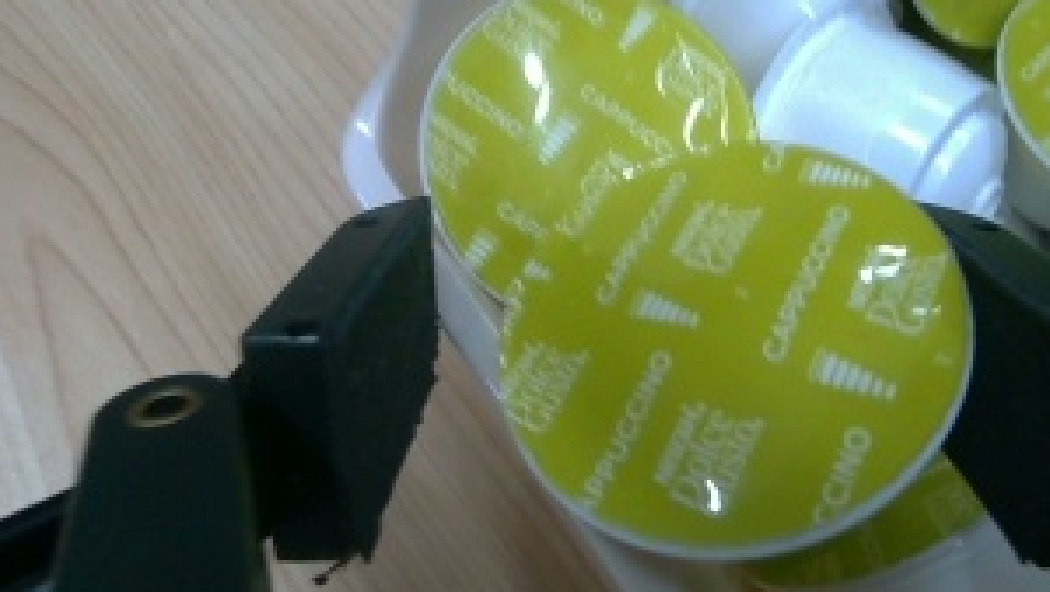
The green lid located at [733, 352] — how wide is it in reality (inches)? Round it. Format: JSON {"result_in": 2}
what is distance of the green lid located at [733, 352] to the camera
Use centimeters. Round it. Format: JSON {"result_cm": 8}
